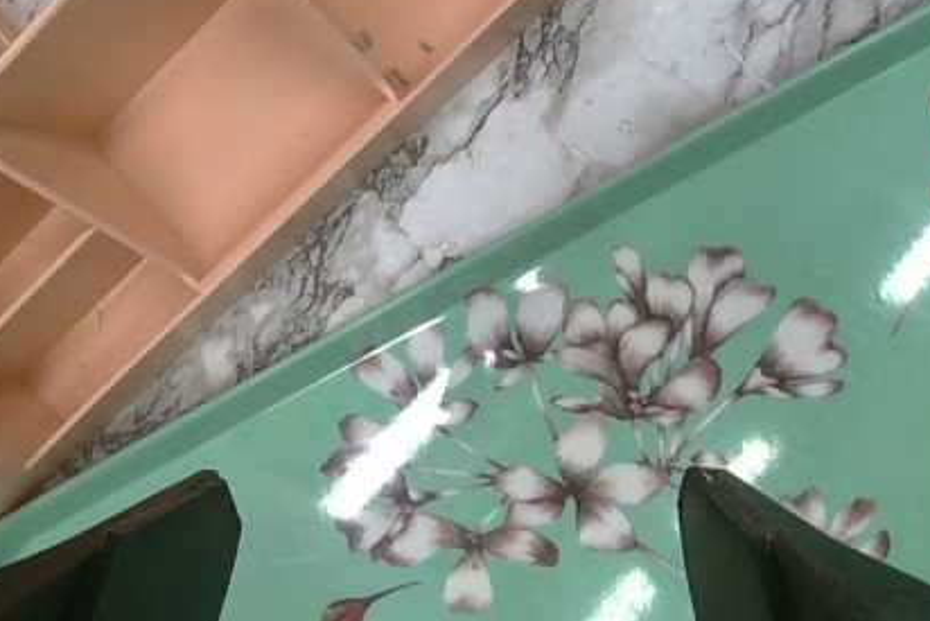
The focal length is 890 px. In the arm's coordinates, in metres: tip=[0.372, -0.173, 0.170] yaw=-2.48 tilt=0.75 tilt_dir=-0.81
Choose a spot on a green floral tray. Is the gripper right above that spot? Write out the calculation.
Green floral tray: pixel (924, 267)
Where the gripper would land: (512, 379)
Gap right in the image ≈ 0.131 m
Gap up in the image ≈ 0.036 m
Image right, in the arm's axes = (cos(yaw), sin(yaw)) = (cos(-2.48), sin(-2.48)) = (-0.789, -0.614)
Image up, in the arm's axes = (-sin(yaw), cos(yaw)) = (0.614, -0.789)
Move = gap right × image right + gap up × image up = 0.131 × (-0.789, -0.614) + 0.036 × (0.614, -0.789) = (-0.081, -0.109) m
Target = tip + move = (0.372, -0.173) + (-0.081, -0.109) = (0.291, -0.282) m
Length of the move = √((-0.081)² + (-0.109)²) = 0.136 m
Lined up (within 0.02 m)? 0.136 ≥ 0.02, so no
